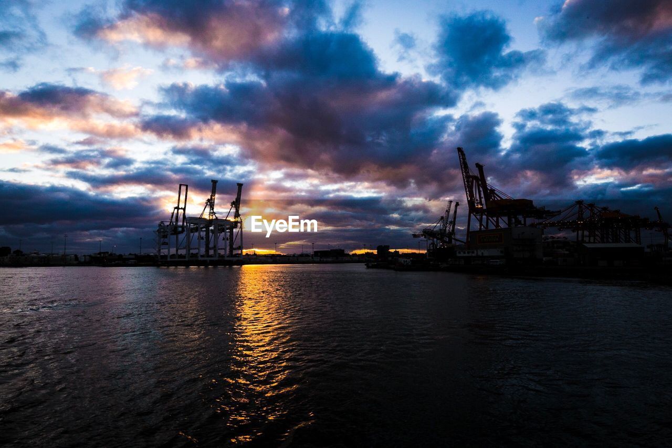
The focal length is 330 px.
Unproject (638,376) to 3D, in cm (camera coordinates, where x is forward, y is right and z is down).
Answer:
(1232, 1114, 561)

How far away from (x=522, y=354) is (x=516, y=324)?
7883 millimetres

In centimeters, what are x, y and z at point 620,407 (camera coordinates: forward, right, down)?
(978, 833, 538)

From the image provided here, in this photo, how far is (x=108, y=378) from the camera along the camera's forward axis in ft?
40.9

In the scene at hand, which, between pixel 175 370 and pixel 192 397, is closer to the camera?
pixel 192 397

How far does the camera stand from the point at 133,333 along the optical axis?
20016 millimetres

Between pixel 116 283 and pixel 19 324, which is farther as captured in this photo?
pixel 116 283

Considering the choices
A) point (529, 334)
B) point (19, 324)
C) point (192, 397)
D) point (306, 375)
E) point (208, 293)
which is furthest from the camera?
point (208, 293)

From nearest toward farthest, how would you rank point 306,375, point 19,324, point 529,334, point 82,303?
point 306,375 < point 529,334 < point 19,324 < point 82,303

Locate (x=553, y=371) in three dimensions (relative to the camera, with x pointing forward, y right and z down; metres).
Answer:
(12.93, 8.42, 5.71)

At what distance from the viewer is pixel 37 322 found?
78.6ft

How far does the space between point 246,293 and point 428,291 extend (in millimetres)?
25115

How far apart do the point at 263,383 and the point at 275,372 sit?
1.13 metres

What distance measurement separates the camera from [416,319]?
24422mm

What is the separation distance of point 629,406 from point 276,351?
13267 millimetres

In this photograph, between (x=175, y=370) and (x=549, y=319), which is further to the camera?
(x=549, y=319)

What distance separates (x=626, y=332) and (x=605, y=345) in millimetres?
4517

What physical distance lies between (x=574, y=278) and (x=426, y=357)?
67514mm

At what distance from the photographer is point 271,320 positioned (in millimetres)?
25047

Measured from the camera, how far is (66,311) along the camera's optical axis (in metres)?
29.0

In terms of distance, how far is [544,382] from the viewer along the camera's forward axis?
38.9 ft

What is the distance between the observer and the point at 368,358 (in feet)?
48.5

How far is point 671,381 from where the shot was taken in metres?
11.8
